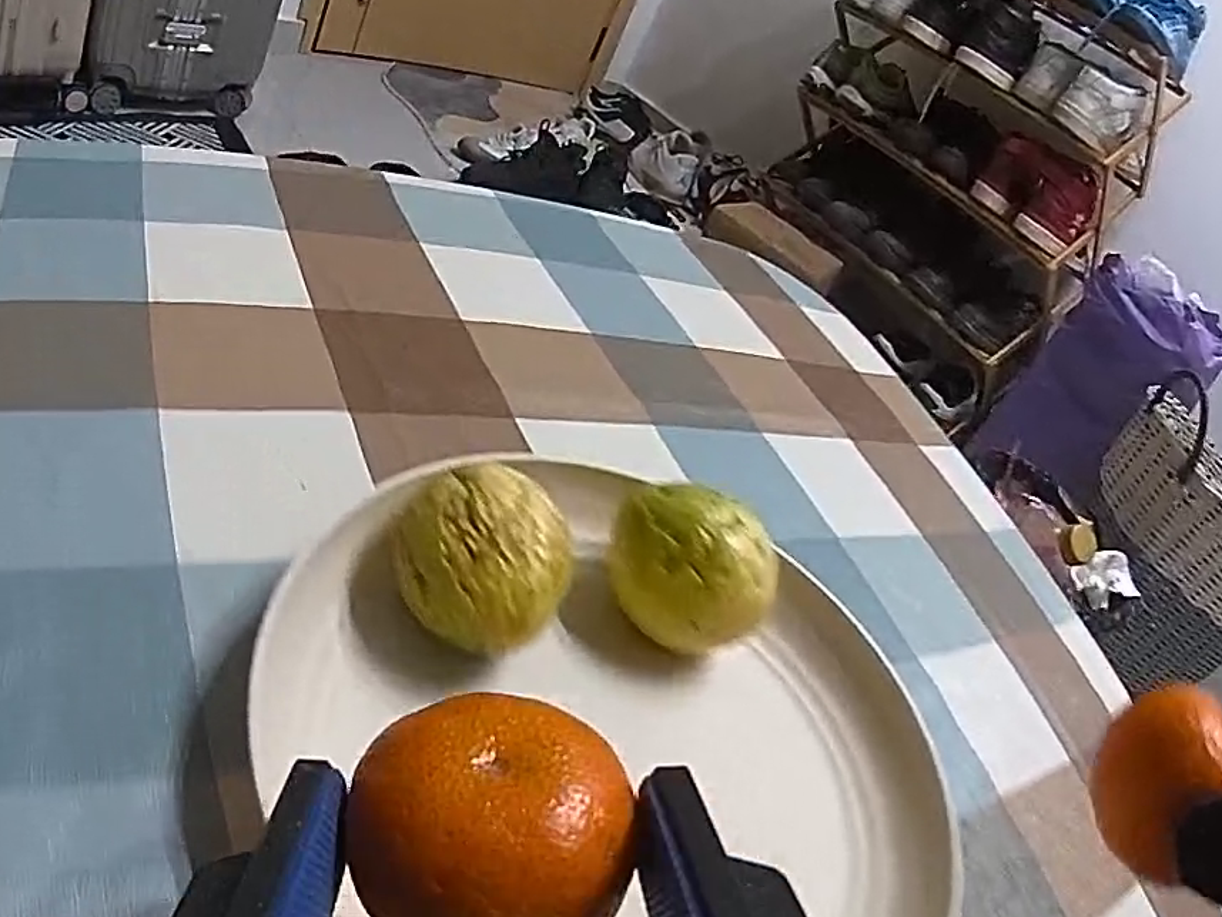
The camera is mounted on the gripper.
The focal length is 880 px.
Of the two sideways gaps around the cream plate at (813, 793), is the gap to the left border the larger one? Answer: Yes
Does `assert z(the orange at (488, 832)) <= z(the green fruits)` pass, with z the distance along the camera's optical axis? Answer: Yes
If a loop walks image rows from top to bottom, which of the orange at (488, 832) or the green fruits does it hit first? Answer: The green fruits
